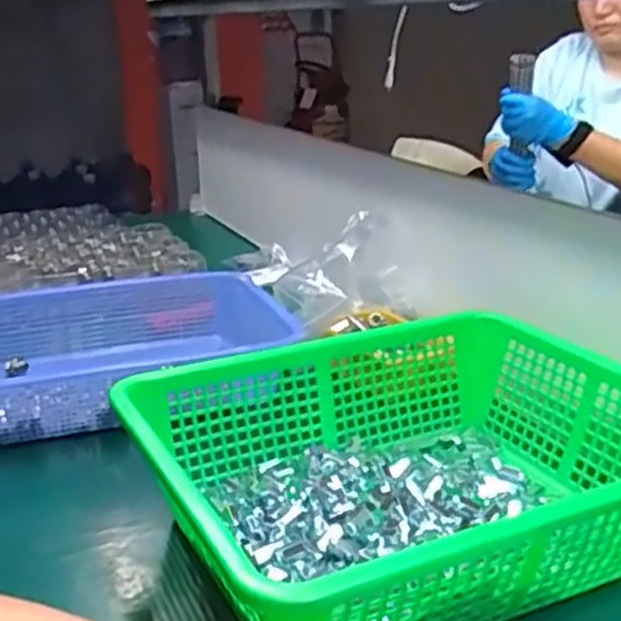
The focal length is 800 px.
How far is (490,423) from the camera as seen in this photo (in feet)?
2.555

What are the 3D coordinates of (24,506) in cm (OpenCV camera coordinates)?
(-24.7, 16.9, 66.6)

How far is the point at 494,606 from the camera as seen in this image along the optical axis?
0.516 meters

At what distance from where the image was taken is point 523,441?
0.745 meters

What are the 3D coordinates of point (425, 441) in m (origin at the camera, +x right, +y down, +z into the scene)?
(0.108, 0.125, 0.770)

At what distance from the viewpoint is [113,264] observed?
1.135 m

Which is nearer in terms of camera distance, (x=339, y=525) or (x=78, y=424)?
(x=339, y=525)

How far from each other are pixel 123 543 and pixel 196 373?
0.148 m

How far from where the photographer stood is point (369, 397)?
74.7 cm

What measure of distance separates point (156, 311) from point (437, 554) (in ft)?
2.125

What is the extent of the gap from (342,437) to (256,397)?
9.5 centimetres

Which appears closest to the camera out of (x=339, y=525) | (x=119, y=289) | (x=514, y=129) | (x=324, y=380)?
(x=339, y=525)

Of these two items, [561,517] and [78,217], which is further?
[78,217]

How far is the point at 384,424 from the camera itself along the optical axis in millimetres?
756

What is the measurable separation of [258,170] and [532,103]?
1.670ft

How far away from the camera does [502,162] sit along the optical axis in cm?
153.2

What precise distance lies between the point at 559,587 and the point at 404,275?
1.538 ft

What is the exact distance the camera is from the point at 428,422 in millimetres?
778

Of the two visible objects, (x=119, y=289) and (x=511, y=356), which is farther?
(x=119, y=289)

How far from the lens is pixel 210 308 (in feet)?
3.380

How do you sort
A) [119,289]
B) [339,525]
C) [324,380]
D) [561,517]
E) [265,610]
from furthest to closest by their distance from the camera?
[119,289] → [324,380] → [339,525] → [561,517] → [265,610]

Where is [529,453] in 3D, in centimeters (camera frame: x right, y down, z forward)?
(19.6, 12.9, 73.8)

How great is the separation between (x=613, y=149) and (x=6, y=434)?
45.47 inches
